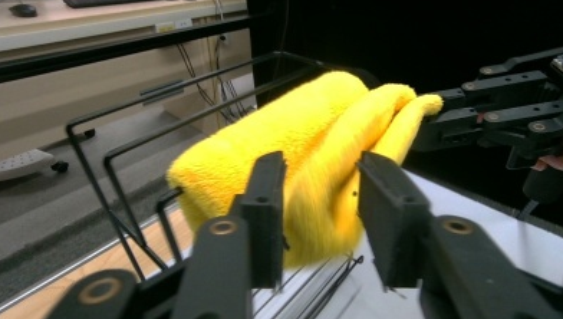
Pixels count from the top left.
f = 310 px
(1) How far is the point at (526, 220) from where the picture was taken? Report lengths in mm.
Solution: 474 millimeters.
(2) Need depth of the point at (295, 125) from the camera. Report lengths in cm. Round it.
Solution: 15 centimeters.
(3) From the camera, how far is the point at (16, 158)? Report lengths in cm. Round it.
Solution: 148 centimeters.
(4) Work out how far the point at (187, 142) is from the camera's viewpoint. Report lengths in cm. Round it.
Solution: 180 centimeters.
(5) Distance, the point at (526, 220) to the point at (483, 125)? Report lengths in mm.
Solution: 414 millimeters.
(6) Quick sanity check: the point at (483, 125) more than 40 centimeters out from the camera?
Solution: No.
